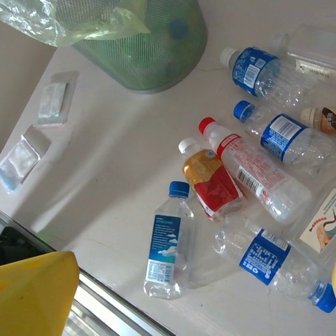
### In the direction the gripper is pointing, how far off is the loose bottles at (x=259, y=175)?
9.5 in

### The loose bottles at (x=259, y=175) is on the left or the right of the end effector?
right

